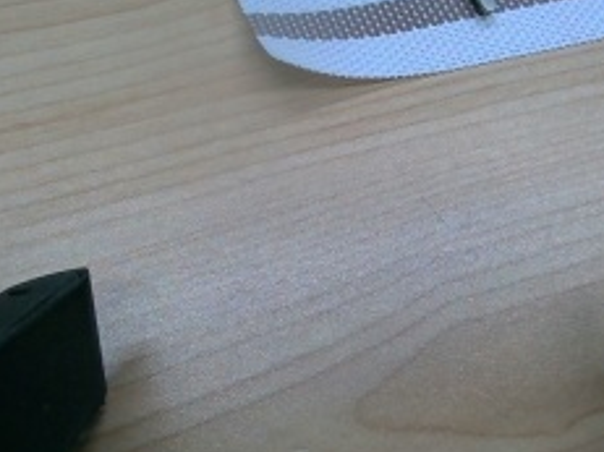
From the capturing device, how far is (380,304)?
104 millimetres

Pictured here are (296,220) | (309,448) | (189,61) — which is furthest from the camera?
(189,61)

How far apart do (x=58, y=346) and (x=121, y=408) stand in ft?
0.087

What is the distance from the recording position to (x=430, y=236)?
11.1 centimetres

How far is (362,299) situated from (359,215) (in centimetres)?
1.8

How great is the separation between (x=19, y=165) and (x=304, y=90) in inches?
2.47

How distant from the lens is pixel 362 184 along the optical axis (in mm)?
117

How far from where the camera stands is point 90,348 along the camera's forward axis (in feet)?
0.268

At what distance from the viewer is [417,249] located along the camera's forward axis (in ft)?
0.359

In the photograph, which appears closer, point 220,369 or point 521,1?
point 220,369

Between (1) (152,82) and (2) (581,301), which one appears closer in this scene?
(2) (581,301)

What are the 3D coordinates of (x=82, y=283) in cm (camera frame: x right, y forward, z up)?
(-3.1, 8.0, -0.8)

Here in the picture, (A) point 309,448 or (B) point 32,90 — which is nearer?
(A) point 309,448

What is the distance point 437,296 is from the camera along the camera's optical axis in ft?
0.343

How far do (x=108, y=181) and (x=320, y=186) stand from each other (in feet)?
0.143

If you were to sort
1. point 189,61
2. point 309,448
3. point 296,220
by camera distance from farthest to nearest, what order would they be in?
point 189,61
point 296,220
point 309,448

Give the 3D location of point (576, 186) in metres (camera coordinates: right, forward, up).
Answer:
(0.057, 0.116, 0.008)

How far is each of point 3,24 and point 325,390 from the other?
117 mm

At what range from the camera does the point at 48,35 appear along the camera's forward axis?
13.9 centimetres

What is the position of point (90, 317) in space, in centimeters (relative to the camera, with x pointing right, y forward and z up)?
(-3.0, 8.2, -1.3)

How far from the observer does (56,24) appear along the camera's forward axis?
14.1cm

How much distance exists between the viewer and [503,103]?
0.415 feet
